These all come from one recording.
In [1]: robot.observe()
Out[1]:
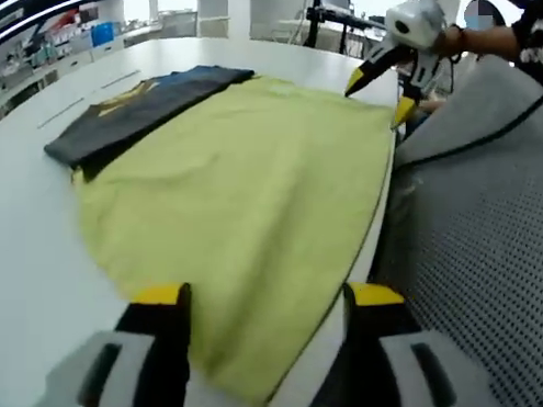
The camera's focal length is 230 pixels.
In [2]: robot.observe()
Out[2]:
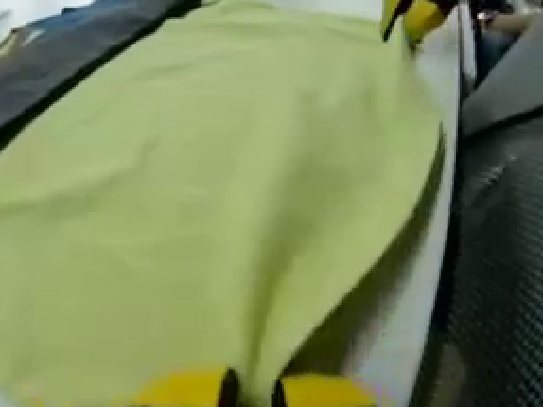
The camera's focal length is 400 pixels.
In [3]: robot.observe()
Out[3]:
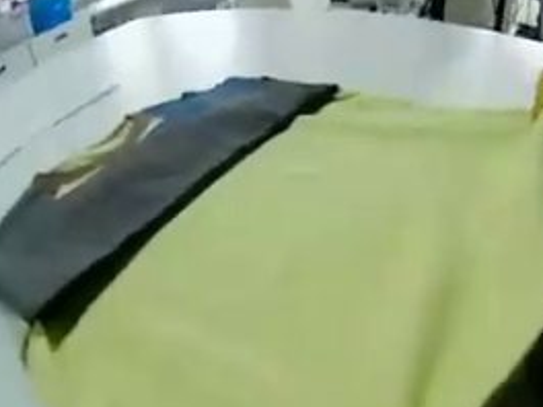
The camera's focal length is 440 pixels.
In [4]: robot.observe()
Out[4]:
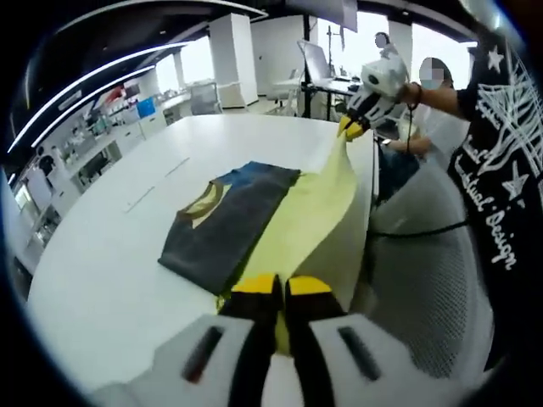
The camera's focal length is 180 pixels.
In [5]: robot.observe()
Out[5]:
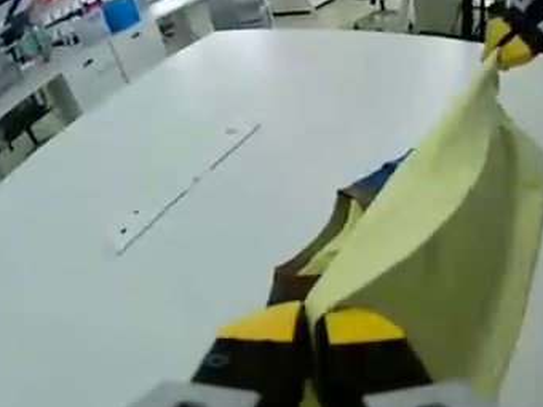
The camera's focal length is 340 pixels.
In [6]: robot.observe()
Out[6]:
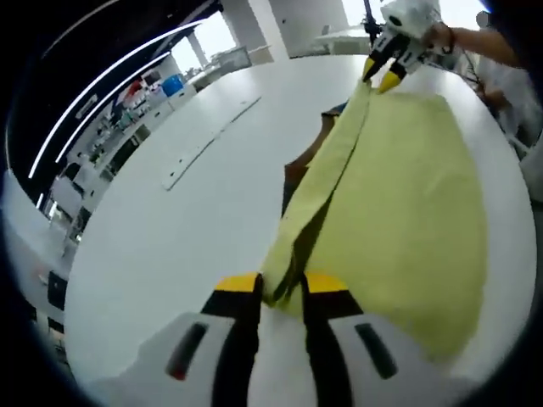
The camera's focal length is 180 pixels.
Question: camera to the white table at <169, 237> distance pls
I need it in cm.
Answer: 20.1 centimeters

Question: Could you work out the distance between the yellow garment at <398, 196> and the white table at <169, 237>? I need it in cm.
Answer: 26.6 centimeters

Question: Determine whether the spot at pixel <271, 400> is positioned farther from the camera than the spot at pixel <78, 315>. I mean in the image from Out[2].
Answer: No

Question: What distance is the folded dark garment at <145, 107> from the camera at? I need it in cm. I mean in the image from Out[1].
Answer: 27.4 centimeters

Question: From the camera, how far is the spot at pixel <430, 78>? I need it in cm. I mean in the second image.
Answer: 26.7 centimeters

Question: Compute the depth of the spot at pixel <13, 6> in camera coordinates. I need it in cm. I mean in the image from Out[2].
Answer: 45.9 centimeters

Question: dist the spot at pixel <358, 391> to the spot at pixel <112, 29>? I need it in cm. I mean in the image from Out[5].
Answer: 290.6 centimeters

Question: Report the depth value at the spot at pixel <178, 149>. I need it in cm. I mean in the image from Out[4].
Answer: 64.1 centimeters

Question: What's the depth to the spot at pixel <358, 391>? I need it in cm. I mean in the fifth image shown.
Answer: 6.9 centimeters

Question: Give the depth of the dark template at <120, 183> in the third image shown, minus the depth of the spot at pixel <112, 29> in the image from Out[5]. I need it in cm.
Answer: -191.2 centimeters

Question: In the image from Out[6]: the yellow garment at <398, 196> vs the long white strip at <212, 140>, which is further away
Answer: The long white strip

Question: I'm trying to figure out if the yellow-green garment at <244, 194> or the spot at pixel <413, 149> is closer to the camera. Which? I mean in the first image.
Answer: The yellow-green garment at <244, 194>

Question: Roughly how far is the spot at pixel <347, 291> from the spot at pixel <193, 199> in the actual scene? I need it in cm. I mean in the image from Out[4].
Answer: 38.3 centimeters

